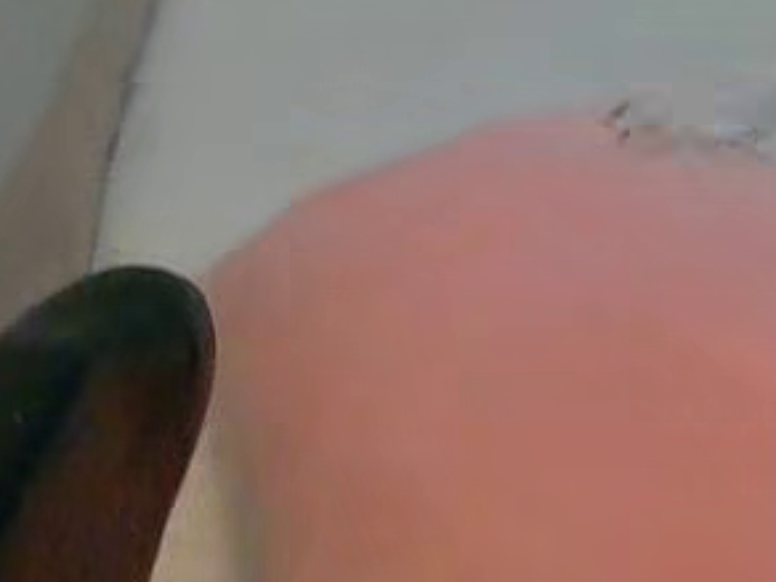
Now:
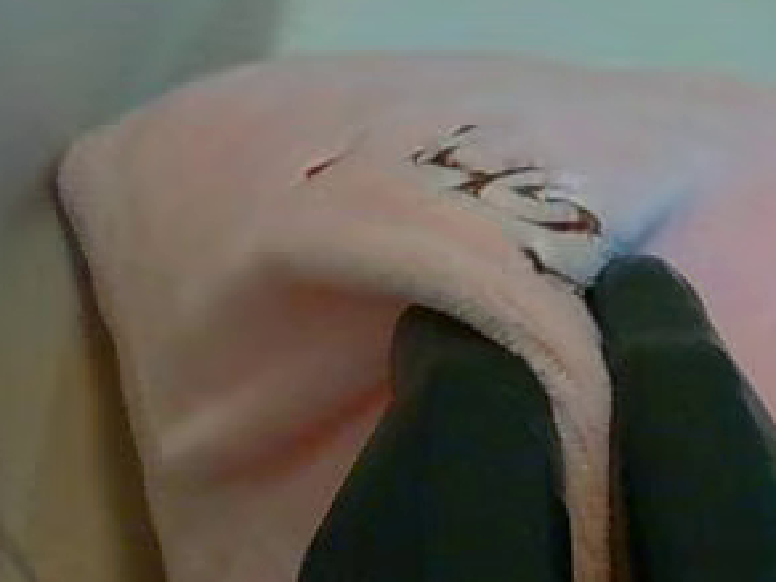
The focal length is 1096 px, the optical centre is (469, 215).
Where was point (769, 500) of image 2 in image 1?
on the gripper
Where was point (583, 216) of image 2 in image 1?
moved
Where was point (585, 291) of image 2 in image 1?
on the gripper
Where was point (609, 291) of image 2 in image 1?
on the gripper
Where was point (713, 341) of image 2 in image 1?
on the gripper
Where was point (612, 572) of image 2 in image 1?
on the gripper
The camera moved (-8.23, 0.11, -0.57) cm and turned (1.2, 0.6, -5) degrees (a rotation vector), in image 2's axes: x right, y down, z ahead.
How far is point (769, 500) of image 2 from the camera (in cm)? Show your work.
Same point in image 1: it moves with the camera, so can't triangulate
Depth by eye: about 6.4 cm
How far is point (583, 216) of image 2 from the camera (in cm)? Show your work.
Same point in image 1: it moved, so can't triangulate
Depth by eye: about 9.8 cm
